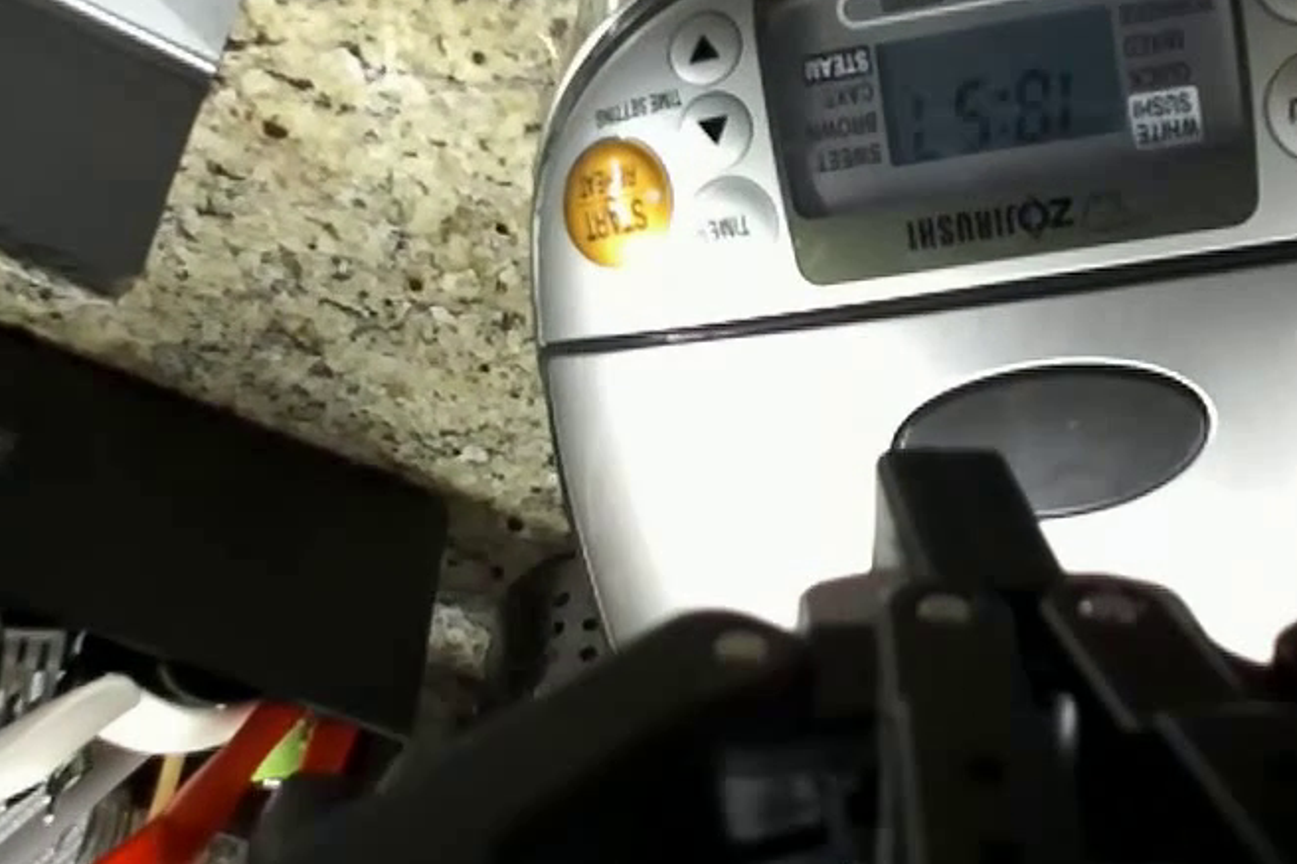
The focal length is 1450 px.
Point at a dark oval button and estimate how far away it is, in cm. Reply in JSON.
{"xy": [1098, 428], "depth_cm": 27.8}
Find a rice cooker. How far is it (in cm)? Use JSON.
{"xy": [1052, 151], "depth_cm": 26.5}
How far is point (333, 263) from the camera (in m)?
0.51
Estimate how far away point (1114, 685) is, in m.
0.12
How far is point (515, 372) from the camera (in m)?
0.54
